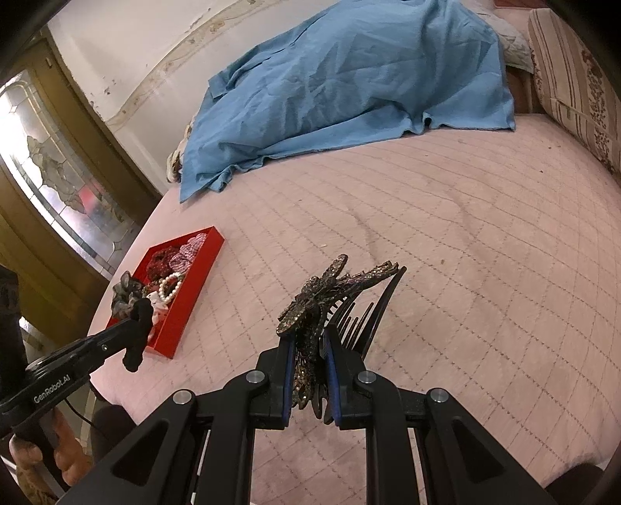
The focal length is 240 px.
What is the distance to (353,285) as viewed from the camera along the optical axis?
13.2 cm

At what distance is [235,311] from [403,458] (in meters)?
0.281

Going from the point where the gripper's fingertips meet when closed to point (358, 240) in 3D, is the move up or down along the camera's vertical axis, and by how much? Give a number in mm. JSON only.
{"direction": "up", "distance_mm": 73}

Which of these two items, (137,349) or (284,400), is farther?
(137,349)

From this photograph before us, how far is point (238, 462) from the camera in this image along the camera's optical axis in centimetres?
4.1

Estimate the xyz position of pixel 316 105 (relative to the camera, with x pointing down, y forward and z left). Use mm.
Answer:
(-380, 462, -23)

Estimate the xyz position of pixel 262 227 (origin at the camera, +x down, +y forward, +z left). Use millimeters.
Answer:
(-70, 395, 75)

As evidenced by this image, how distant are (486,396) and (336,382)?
153 millimetres

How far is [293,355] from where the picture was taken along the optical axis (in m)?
0.093

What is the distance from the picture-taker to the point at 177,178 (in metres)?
0.843

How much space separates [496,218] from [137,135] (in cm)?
155.3

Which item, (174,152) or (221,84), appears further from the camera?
(174,152)

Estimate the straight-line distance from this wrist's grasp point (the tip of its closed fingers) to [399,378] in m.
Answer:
0.102

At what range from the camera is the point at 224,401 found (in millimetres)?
63

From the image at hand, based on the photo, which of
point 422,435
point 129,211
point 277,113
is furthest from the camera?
point 129,211

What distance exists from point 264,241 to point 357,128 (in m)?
0.349

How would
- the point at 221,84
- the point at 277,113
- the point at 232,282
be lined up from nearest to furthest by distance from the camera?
the point at 232,282 < the point at 277,113 < the point at 221,84

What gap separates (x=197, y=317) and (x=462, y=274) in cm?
34.3

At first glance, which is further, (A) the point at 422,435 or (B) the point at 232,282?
(B) the point at 232,282

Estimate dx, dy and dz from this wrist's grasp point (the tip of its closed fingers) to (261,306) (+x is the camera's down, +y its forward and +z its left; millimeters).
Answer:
(9, 157, 56)

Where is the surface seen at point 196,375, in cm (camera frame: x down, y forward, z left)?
(13.1, 25.2, 13.5)

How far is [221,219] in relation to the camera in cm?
48.5

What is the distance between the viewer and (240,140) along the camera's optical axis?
1.850 ft

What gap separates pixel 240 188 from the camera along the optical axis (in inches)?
21.66

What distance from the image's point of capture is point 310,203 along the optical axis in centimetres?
38.3

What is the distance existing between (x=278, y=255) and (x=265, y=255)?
0.075ft

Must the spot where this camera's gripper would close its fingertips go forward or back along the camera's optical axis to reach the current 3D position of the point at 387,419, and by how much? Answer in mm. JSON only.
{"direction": "back", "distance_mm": 74}
